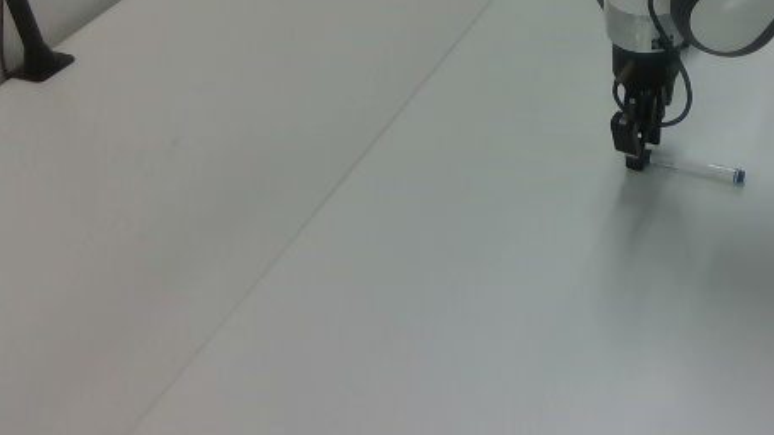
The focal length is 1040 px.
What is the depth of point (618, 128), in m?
1.13
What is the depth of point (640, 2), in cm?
103.9
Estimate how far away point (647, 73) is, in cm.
110.4
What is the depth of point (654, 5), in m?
1.04
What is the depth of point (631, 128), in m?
1.12
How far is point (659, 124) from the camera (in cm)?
122.4
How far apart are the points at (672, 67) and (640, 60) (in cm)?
4.0
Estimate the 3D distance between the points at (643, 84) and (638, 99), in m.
0.02
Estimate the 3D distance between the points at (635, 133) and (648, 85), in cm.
5.5
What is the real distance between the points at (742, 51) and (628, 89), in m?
0.19
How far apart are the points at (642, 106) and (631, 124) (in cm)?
2.8
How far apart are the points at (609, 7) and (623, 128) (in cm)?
13.5
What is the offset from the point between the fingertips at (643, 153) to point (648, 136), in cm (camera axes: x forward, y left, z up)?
1.1, -0.8, 2.1
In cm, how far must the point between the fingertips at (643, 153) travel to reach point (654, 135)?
2.7
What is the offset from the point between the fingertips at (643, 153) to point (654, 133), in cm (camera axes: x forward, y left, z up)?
0.4, -1.3, 2.4
